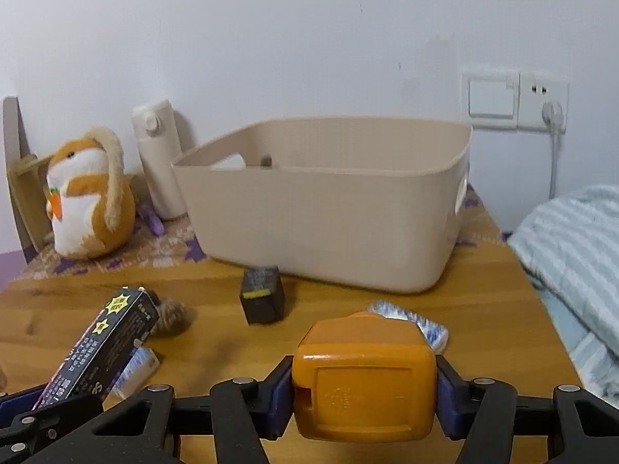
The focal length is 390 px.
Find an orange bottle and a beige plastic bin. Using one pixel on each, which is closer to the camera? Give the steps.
Orange bottle: at (365, 369), depth ≈ 11.3 cm
Beige plastic bin: at (356, 200), depth ≈ 28.8 cm
Compare the depths: 11.3 < 28.8
Answer: orange bottle
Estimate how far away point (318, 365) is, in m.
0.114
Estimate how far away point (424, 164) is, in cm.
44.8
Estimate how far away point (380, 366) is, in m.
0.113
